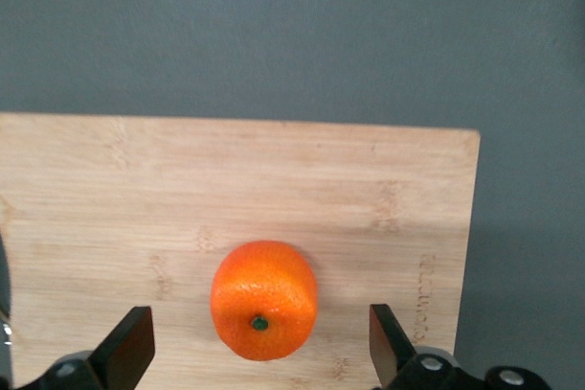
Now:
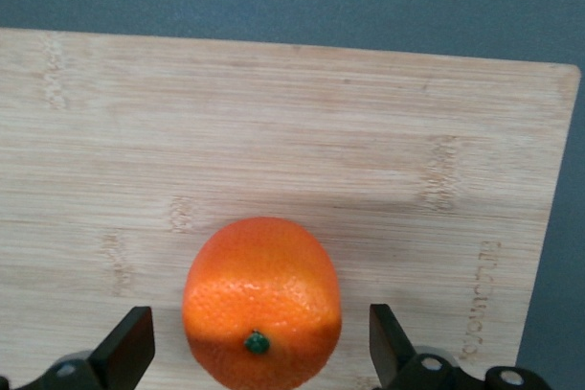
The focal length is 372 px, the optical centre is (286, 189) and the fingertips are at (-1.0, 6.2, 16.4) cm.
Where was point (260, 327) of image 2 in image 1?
[261, 312]
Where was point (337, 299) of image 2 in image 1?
[314, 295]
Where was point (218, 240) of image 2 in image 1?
[233, 257]
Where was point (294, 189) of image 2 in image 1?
[285, 220]
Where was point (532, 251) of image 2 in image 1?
[459, 261]
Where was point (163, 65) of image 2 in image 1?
[193, 137]
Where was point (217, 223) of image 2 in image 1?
[231, 245]
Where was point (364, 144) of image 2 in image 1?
[333, 188]
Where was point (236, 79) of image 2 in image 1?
[243, 145]
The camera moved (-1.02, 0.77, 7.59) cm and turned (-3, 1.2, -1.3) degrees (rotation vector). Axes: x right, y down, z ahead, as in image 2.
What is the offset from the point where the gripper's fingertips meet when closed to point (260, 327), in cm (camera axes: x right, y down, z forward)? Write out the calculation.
Same point in image 1: (261, 312)
Lens distortion: small
Corrected for the turn = (261, 312) rotated by (3, -1.2, 1.3) degrees = (251, 290)
Shift in y = 290 - 327 = -37 px
Pixels from centre = 290 - 189 = 101 px
Depth = (focal length * move down - pixels from centre * move ahead) / shift = (372 * 0.77 - 101 * 7.59) / (-37) = (286.44 - 766.59) / (-37) = -480.15 / (-37) = 13.0 cm
Right of the camera = (x - centre x) * depth / focal length = (260 - 286) * 13.0 / 372 = -0.9 cm
Down from the camera = (y - centre y) * depth / focal length = (327 - 189) * 13.0 / 372 = 4.8 cm
From the fingertips = (right, down, depth) - fingertips = (-0.9, 4.8, 13.0) - (-1.0, 6.2, 16.4) = (0.1, -1.4, -3.4) cm
Between the fingers? maybe
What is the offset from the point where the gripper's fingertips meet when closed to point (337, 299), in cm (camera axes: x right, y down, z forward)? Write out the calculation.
Same point in image 1: (314, 295)
Lens distortion: small
Corrected for the turn = (314, 295) rotated by (3, -1.2, 1.3) degrees = (304, 275)
Shift in x = 304 - 337 = -33 px
Pixels from centre = 304 - 286 = 18 px
Depth = (focal length * move right - pixels from centre * move ahead) / shift = (372 * (-1.02) - 18 * 7.59) / (-33) = (-379.44 - 136.62) / (-33) = -516.06 / (-33) = 15.6 cm
Right of the camera = (x - centre x) * depth / focal length = (337 - 286) * 15.6 / 372 = 2.1 cm
Down from the camera = (y - centre y) * depth / focal length = (299 - 189) * 15.6 / 372 = 4.6 cm
From the fingertips = (right, down, depth) - fingertips = (2.1, 4.6, 15.6) - (-1.0, 6.2, 16.4) = (3.1, -1.6, -0.8) cm
Between the fingers? maybe
